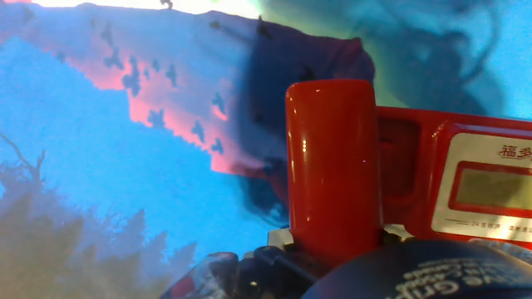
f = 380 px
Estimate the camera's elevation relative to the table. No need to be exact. approximately 0.30 m
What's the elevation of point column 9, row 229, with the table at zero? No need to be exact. approximately 0.00 m
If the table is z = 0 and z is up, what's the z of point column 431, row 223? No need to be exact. approximately 0.05 m
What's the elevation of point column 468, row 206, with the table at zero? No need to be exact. approximately 0.05 m
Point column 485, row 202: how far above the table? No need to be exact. approximately 0.06 m
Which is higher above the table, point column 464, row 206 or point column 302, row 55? point column 464, row 206
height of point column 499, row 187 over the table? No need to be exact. approximately 0.06 m
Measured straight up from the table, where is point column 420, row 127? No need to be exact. approximately 0.05 m
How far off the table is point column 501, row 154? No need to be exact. approximately 0.06 m
